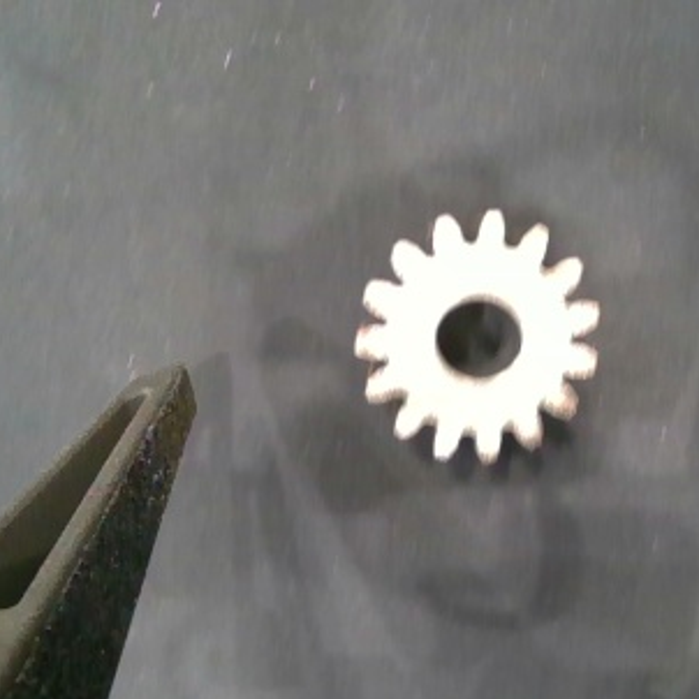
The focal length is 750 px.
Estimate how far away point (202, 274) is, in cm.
14.8
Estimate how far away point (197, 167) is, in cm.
14.3
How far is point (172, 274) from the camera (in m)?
0.15
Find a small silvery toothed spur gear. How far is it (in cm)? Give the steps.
Position in the image: (491, 276)
Edges: (471, 435), (482, 220)
Size in pixels = sqrt((482 - 471)^2 + (435 - 220)^2) = 215 px
Physical size ≈ 3.7 cm
Depth = focal length * physical size / size in pixels = 750 * 3.7 / 215 = 12.9 cm
